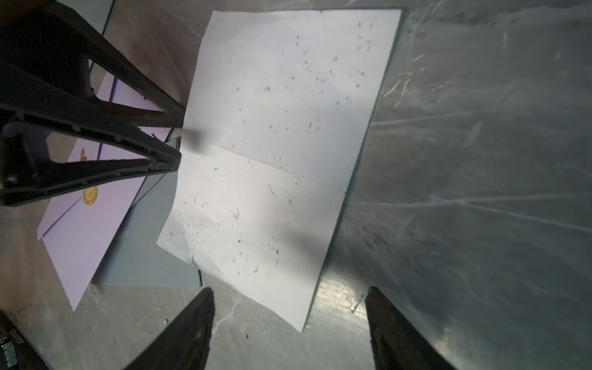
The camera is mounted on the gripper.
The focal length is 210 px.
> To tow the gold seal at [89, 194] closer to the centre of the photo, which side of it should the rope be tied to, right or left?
right
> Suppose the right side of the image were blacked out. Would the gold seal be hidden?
no
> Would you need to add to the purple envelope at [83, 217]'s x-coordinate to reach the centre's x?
yes
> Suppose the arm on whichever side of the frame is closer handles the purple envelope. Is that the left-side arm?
yes
